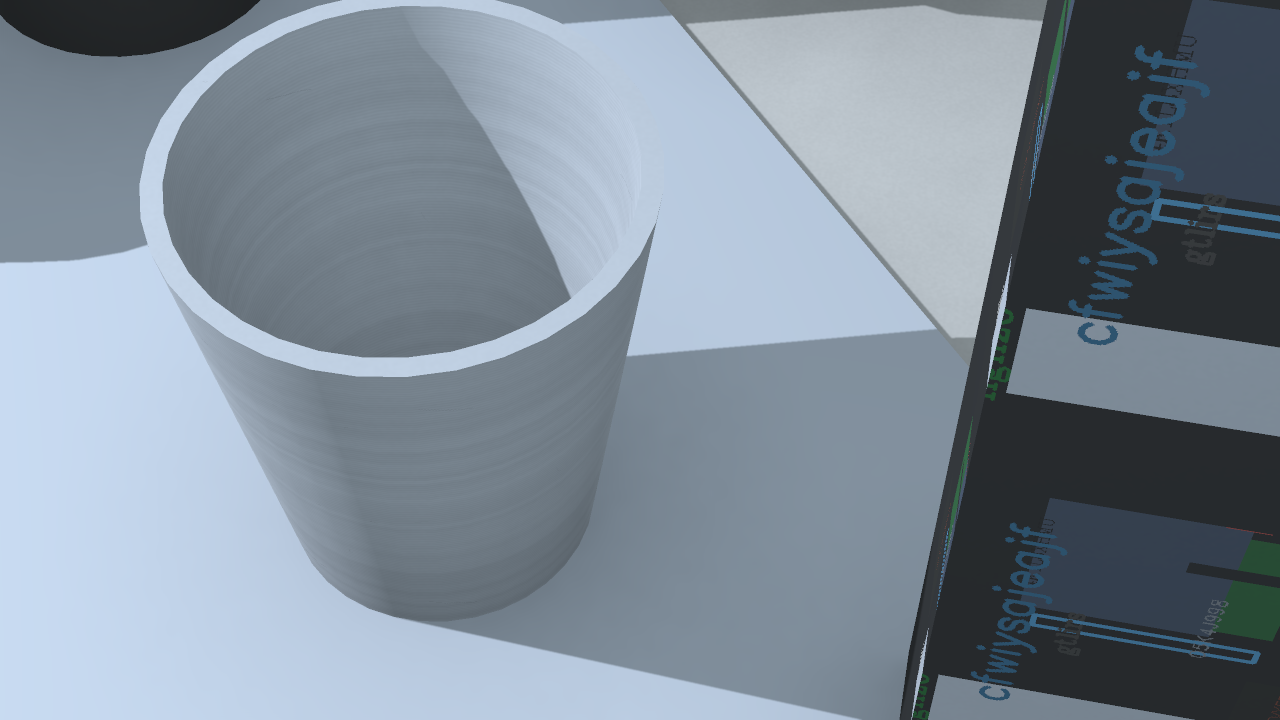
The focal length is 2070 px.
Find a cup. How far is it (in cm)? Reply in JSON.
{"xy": [413, 248], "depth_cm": 32.5}
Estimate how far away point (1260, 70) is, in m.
0.167
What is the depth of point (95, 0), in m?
0.384
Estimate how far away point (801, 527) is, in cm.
33.0
